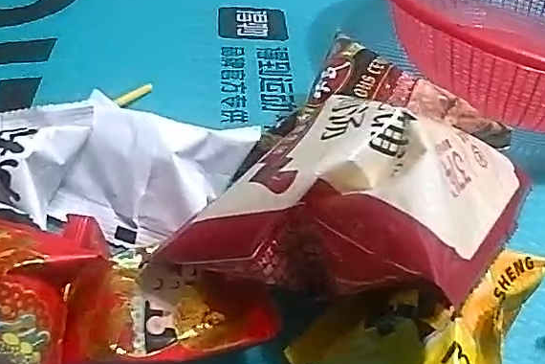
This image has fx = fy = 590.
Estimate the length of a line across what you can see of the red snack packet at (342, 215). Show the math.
Real size ~ 5.1 cm
Edges: (327, 293), (366, 101)
Size in the image = sqrt((366 - 327)**2 + (293 - 101)**2) = 196 px
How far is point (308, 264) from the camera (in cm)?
14.9
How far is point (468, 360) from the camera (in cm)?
14.3
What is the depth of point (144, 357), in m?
0.166
